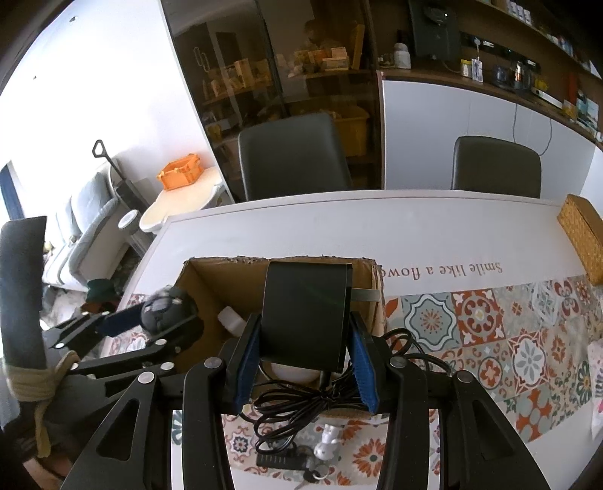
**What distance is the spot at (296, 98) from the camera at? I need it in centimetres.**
87.2 cm.

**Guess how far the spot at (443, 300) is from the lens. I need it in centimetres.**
33.0 cm.

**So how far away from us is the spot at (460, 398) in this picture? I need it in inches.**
2.1 in.

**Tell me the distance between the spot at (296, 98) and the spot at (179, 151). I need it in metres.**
1.014 m.

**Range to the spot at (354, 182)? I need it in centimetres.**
117.9 cm.

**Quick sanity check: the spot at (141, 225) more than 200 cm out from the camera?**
No.

